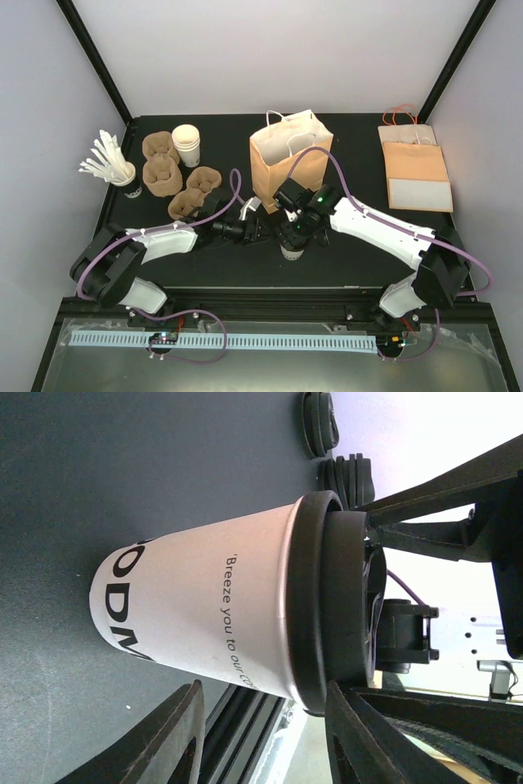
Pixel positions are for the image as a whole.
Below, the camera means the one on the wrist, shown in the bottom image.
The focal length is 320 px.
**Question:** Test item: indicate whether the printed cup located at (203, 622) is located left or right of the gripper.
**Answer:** left

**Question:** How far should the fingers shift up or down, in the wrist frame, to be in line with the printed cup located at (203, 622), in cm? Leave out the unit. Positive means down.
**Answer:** -1.4

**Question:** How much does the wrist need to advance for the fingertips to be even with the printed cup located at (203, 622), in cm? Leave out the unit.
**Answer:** 2.3

